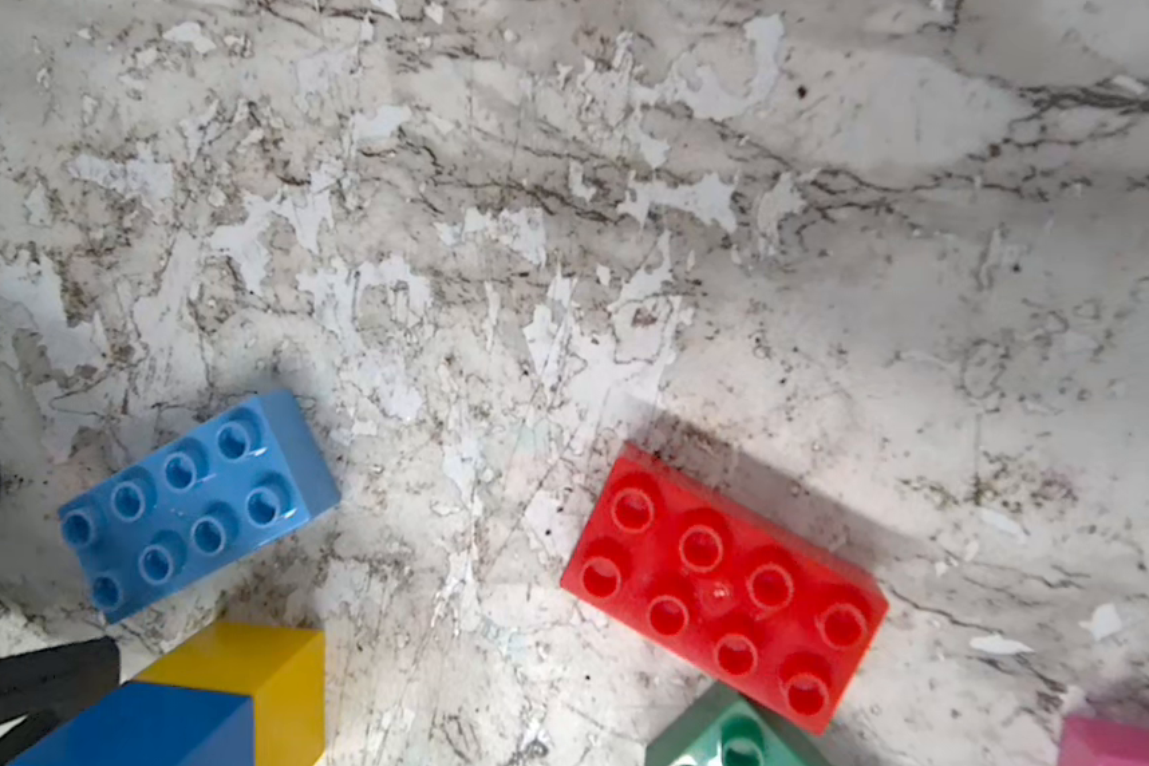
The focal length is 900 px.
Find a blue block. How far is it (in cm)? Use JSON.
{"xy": [232, 488], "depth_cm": 22.0}
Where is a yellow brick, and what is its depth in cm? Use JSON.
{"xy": [259, 660], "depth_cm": 21.8}
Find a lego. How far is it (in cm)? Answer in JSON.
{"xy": [687, 567], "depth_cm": 19.2}
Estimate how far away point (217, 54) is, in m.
0.23
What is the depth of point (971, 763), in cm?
20.6
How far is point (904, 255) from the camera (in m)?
0.20
